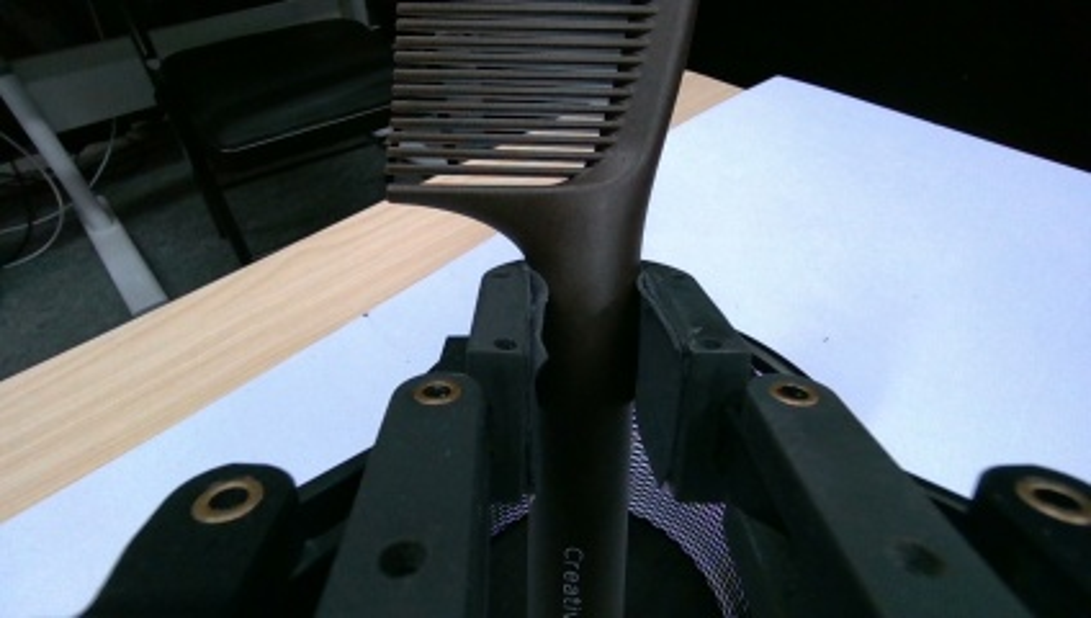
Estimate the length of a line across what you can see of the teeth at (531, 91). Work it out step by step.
True size ≈ 4.2 cm
Edge pixels: (394, 91), (631, 91)
Size in the image = 631 − 394 = 237 px
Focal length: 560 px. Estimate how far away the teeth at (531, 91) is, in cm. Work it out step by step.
Distance from the camera = focal length × true size ÷ size in the image = 560 × 4.2 ÷ 237 = 9.9 cm
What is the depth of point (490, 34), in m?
0.098
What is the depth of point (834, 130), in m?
0.396
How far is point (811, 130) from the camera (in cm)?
39.5
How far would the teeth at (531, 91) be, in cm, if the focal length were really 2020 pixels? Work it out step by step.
Distance from the camera = focal length × true size ÷ size in the image = 2020 × 4.2 ÷ 237 = 35.8 cm
